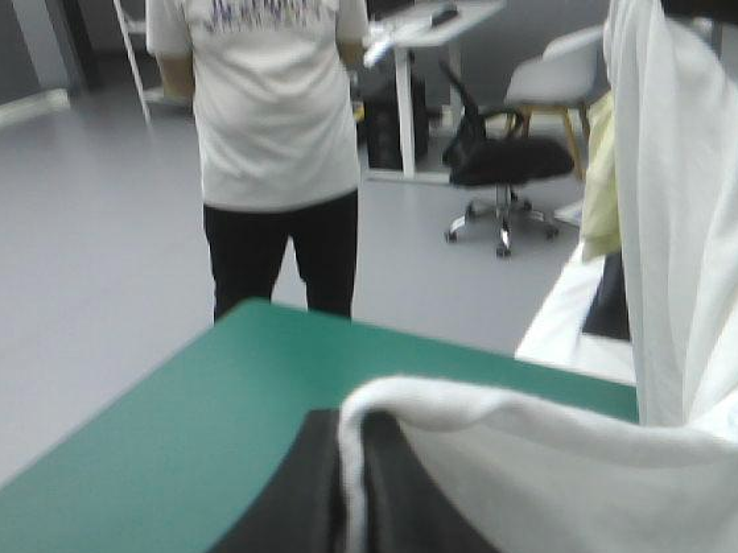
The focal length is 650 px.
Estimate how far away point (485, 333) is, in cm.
252.6
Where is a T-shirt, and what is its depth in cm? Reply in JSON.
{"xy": [272, 95], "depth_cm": 138.5}
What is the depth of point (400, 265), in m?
3.085
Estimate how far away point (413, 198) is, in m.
3.802
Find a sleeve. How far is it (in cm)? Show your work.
Pixel: (167, 32)
Edges: (147, 28), (188, 28)
Span in pixels = 188 − 147 = 41 px
True span ≈ 8.5 cm
Depth = focal length × true span / span in pixels = 650 × 8.5 / 41 = 134.8 cm
